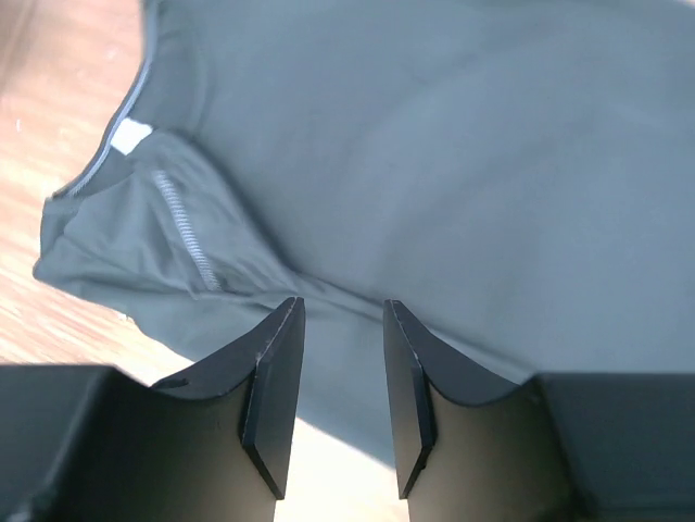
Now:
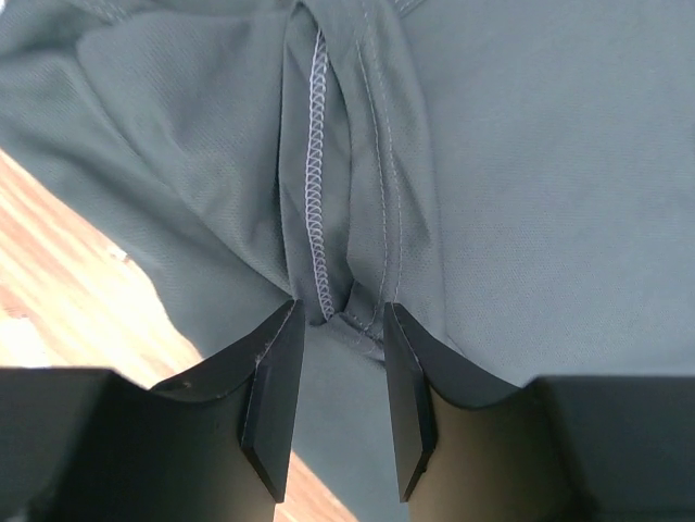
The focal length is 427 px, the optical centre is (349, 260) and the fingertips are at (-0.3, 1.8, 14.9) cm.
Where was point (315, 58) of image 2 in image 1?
[156, 176]
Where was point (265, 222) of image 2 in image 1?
[169, 262]
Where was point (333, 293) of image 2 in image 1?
[218, 280]
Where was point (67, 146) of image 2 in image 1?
[75, 275]
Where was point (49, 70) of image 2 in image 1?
[60, 244]
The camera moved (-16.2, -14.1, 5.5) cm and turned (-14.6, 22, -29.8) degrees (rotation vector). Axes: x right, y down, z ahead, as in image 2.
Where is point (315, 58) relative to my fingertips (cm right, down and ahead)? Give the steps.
In image 1: (156, 176)
Lens distortion: small
With the camera's turn undone = (156, 176) rotated by (14.6, -22, 29.8) degrees = (6, -173)
Shift in x = 6 - 315 = -309 px
Pixels from centre = 6 - 349 = -343 px
Depth = (focal length * move right - pixels from centre * move ahead) / shift = (427 * (-16.2) - (-343) * 5.5) / (-309) = (-6917.4 - (-1886.5)) / (-309) = -5030.9 / (-309) = 16.3 cm
Right of the camera = (x - centre x) * depth / focal length = (315 - 349) * 16.3 / 427 = -1.3 cm
Down from the camera = (y - centre y) * depth / focal length = (58 - 260) * 16.3 / 427 = -7.7 cm
From the fingertips = (right, down, depth) - fingertips = (-1.3, -7.7, 16.3) - (-0.3, 1.8, 14.9) = (-1.0, -9.5, 1.4) cm
Would closing now pinch that exact spot? no
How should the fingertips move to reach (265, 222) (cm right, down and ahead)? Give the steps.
In image 1: (169, 262)
Lens distortion: small
With the camera's turn undone = (169, 262) rotated by (14.6, -22, 29.8) degrees = (-23, -41)
Shift in x = -23 - 265 = -288 px
Pixels from centre = -23 - 349 = -372 px
Depth = (focal length * move right - pixels from centre * move ahead) / shift = (427 * (-16.2) - (-372) * 5.5) / (-288) = (-6917.4 - (-2046)) / (-288) = -4871.4 / (-288) = 16.9 cm
Right of the camera = (x - centre x) * depth / focal length = (265 - 349) * 16.9 / 427 = -3.3 cm
Down from the camera = (y - centre y) * depth / focal length = (222 - 260) * 16.9 / 427 = -1.5 cm
From the fingertips = (right, down, depth) - fingertips = (-3.3, -1.5, 16.9) - (-0.3, 1.8, 14.9) = (-3.0, -3.3, 2.0) cm
Would closing now pinch that exact spot? no
